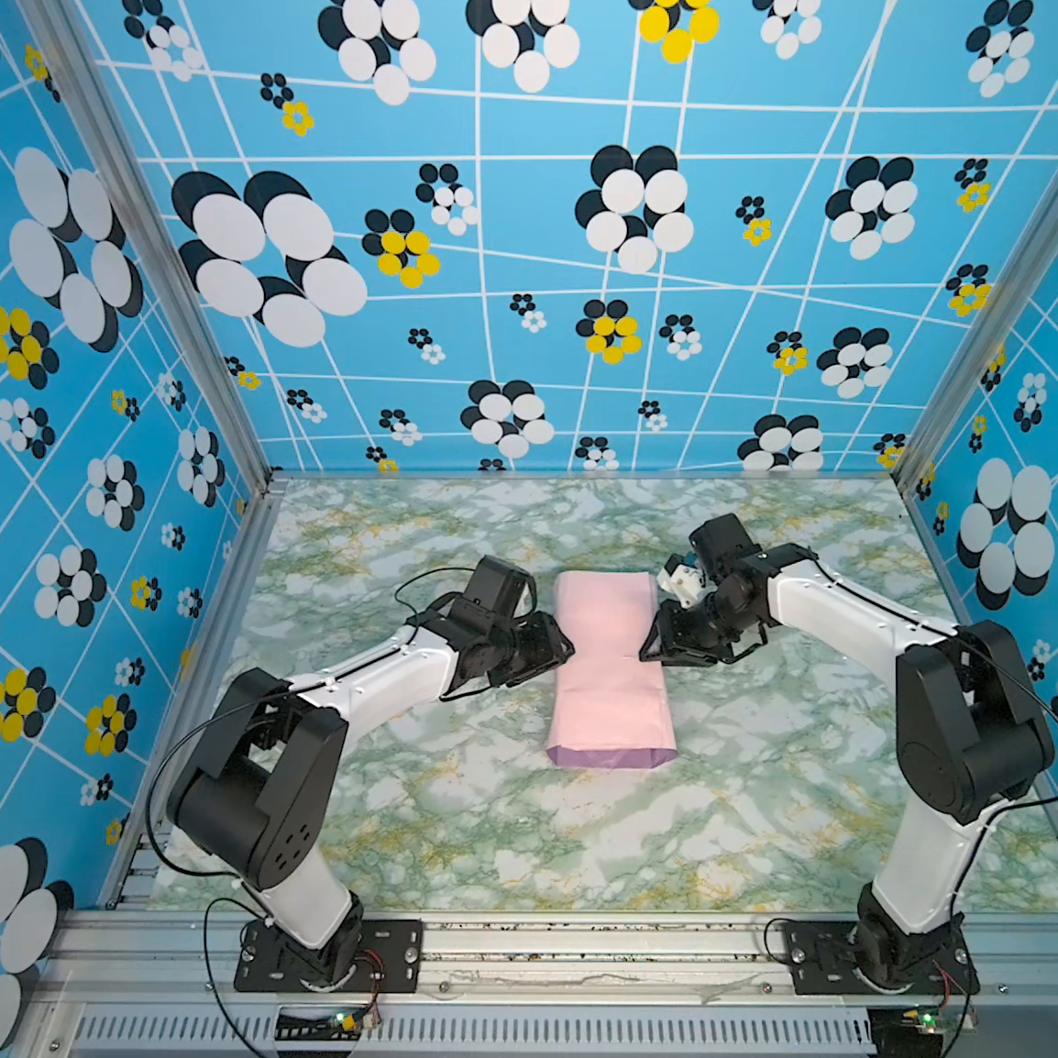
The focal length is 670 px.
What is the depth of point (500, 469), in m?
1.26
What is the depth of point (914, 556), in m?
1.11
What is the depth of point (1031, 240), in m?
0.91
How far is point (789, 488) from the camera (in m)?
1.21
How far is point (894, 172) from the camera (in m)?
0.86
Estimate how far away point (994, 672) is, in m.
0.50
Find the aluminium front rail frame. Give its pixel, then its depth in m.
(496, 986), 0.740 m
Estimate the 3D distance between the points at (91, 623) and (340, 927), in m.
0.48
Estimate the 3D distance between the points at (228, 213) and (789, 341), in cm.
83.5
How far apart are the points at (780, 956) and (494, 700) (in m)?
0.46
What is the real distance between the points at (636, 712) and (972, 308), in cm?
78.0
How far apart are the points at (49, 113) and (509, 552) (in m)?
0.79
